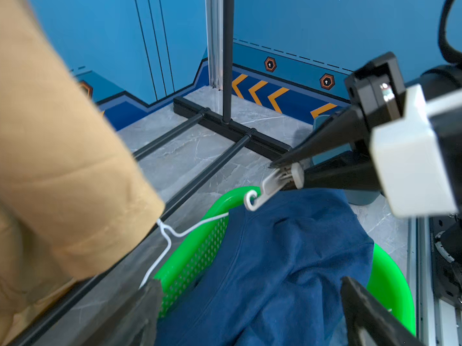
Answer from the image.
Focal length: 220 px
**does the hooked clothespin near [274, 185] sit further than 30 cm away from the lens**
No.

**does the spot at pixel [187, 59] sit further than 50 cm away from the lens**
Yes.

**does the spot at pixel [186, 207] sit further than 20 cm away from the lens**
Yes.

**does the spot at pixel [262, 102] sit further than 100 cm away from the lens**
No.

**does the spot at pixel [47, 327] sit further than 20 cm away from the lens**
Yes.

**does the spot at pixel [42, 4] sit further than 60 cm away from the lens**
No.

